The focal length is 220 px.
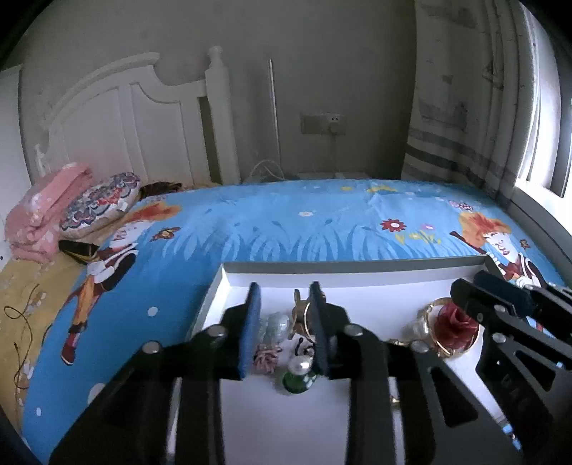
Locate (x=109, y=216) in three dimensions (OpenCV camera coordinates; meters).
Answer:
(-0.534, -0.058, 0.512)

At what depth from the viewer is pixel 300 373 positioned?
128 mm

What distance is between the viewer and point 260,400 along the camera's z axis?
12.2 cm

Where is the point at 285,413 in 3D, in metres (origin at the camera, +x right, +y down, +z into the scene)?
(0.000, 0.121, 0.114)

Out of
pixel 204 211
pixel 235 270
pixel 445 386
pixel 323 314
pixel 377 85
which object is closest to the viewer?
pixel 445 386

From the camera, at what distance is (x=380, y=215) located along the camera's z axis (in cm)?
31.0

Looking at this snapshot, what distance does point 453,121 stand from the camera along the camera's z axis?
43.3cm

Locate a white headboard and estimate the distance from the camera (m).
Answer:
[142, 118], 0.699 m

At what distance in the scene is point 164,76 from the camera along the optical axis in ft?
2.029

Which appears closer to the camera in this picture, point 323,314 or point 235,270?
point 323,314

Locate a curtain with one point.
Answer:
(464, 125)

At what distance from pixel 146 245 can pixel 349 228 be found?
28.9cm

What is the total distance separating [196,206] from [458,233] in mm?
427

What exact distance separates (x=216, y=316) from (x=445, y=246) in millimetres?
288

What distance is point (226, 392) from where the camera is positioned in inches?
4.98

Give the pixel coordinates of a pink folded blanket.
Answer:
(47, 214)

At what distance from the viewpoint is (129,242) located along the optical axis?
28.4 centimetres

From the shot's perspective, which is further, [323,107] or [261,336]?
[323,107]

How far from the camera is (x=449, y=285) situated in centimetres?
18.3

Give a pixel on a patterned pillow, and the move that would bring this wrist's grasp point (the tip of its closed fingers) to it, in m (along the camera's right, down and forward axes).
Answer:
(100,204), offset (-0.577, -0.132, 0.372)

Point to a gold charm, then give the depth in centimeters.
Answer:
[298, 311], 14.8 centimeters

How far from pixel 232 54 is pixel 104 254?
2.562 feet

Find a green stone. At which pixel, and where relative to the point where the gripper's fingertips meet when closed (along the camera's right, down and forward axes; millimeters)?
[298, 374], offset (9, 59, -2)
